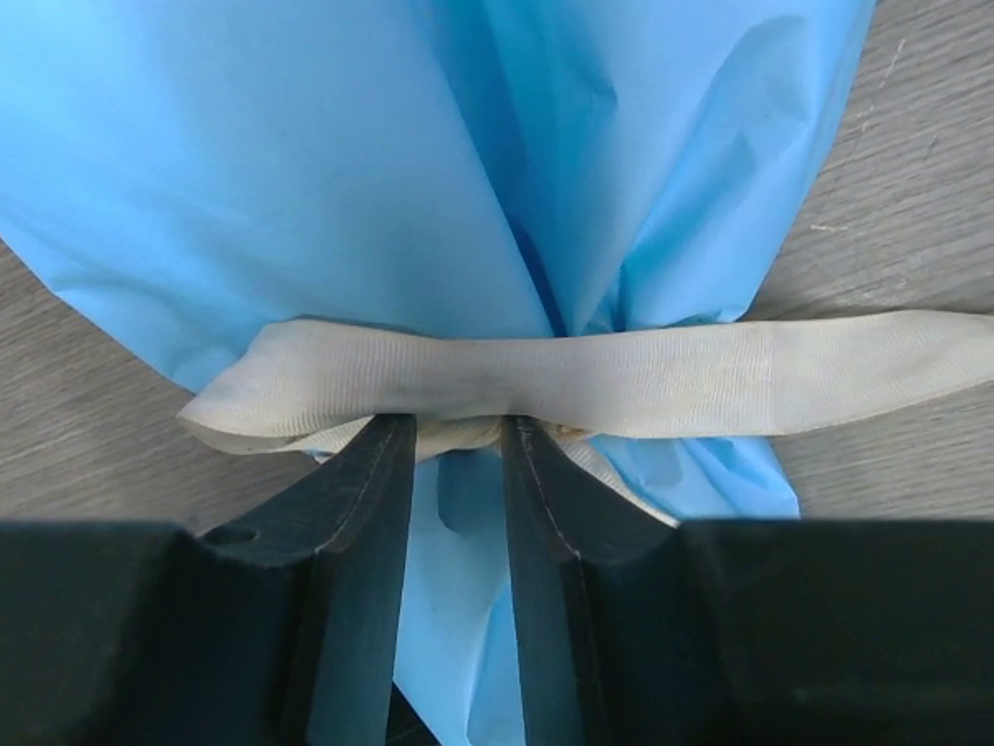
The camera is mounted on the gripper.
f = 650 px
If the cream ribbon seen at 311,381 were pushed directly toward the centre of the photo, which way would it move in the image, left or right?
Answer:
right
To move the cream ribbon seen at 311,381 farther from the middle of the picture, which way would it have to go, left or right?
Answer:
left
